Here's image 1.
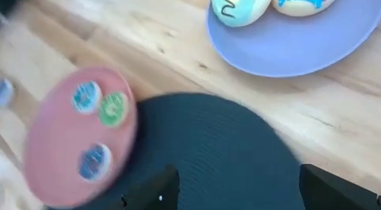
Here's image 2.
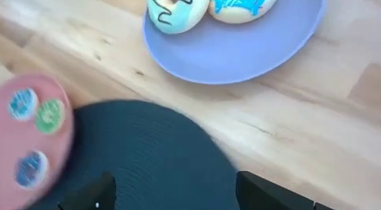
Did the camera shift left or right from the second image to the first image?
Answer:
Left
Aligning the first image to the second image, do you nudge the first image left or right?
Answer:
Left
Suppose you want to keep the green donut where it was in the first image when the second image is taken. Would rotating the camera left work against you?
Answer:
No
